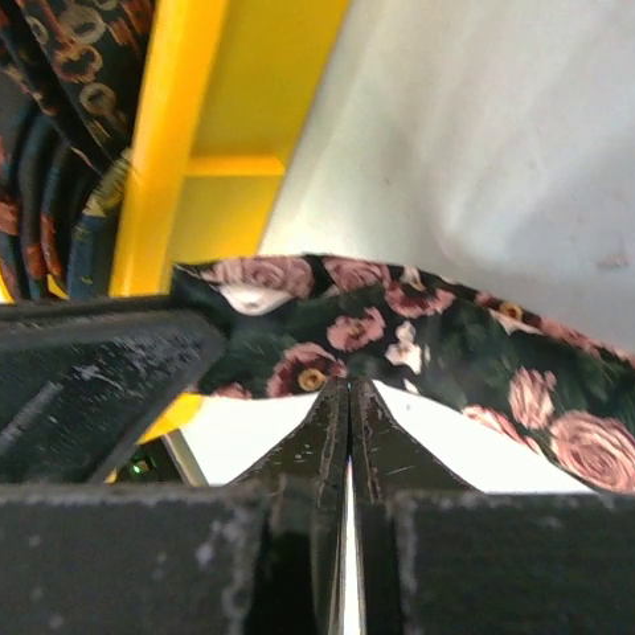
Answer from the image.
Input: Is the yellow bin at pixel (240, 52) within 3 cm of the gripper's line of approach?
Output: No.
